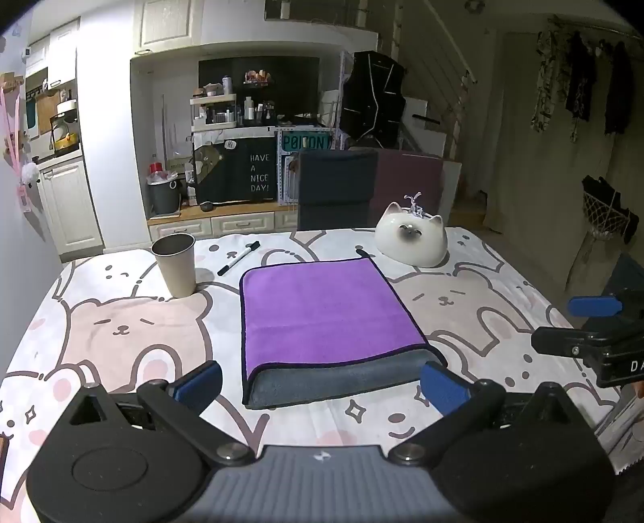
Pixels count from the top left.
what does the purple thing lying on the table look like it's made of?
It looks like it's made of soft fabric, like a cleaning cloth.
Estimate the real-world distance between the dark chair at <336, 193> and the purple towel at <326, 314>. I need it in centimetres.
A string stretched from the dark chair at <336, 193> to the purple towel at <326, 314> would measure 96.4 cm.
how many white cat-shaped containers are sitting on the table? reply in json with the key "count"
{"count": 1}
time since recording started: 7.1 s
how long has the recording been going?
7.1 seconds
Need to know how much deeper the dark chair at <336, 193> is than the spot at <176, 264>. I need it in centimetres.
Along the depth axis, the dark chair at <336, 193> lies beyond the spot at <176, 264> by 86.2 cm.
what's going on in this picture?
A black gripper with blue pads faces a table with a cartoon bear tablecloth, holding a purple and grey cloth, a cup, a marker and a white cat-shaped container, with a kitchen area behind it.
